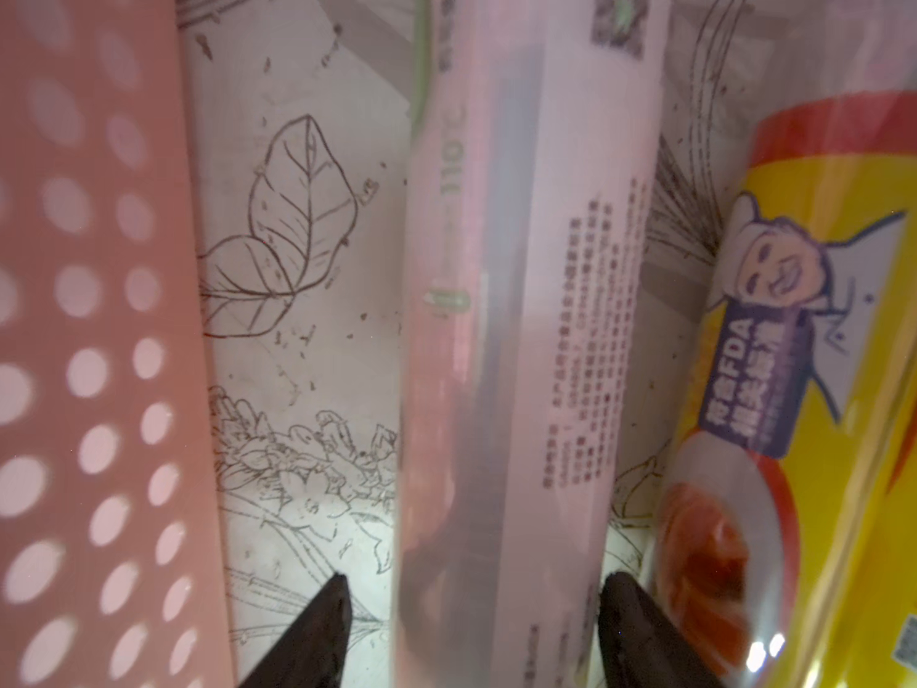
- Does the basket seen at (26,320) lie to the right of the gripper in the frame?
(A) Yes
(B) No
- B
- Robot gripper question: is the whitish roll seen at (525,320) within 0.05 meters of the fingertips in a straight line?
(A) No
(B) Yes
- A
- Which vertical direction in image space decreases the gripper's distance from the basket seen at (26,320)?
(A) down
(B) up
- B
